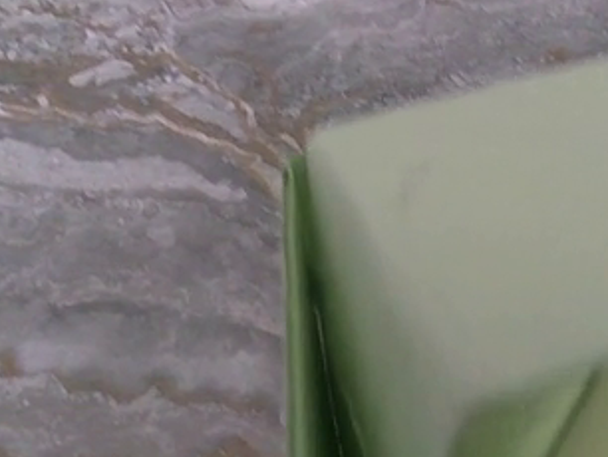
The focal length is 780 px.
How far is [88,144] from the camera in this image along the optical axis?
203 millimetres

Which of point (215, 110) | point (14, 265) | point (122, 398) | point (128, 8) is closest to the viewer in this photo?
point (122, 398)

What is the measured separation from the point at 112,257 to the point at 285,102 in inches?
2.42

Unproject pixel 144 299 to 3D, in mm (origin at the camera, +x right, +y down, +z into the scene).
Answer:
(-34, 16, 174)

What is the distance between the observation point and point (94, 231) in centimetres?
18.6

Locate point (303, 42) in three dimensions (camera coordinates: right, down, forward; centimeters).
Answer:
(0.0, -5.1, 22.4)

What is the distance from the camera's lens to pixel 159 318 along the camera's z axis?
17.1cm

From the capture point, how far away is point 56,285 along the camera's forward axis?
17.7cm

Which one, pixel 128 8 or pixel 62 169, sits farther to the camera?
pixel 128 8

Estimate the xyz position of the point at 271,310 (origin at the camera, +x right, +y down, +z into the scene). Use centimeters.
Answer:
(-0.7, 1.8, 17.0)

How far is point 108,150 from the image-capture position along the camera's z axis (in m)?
0.202

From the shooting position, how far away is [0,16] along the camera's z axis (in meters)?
0.235

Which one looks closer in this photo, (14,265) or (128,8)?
(14,265)

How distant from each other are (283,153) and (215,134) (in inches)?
0.72

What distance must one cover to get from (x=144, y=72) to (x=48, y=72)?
0.025 m

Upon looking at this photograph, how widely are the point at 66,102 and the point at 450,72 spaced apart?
0.101 meters

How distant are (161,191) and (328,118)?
46mm

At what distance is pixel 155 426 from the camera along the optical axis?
6.12 inches

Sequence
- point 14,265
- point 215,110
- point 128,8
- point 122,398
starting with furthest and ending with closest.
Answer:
1. point 128,8
2. point 215,110
3. point 14,265
4. point 122,398

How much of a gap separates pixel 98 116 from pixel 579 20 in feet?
0.446

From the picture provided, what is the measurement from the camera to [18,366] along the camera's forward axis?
165mm

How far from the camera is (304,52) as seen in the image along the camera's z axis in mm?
221

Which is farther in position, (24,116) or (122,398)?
(24,116)
